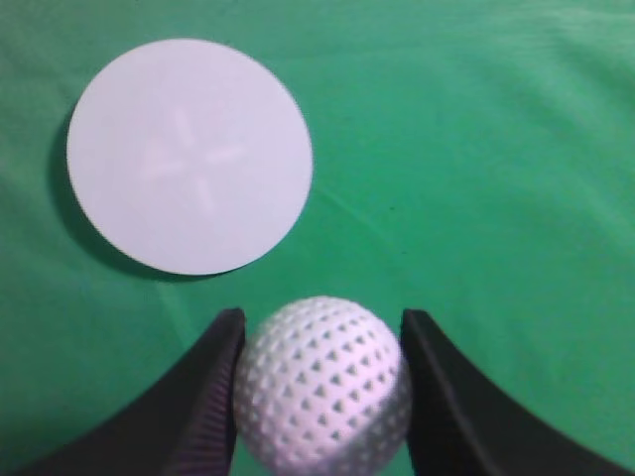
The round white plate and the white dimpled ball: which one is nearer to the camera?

the white dimpled ball

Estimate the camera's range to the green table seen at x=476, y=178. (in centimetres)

roughly 24.9 centimetres

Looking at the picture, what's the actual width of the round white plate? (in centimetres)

roughly 12.0 centimetres

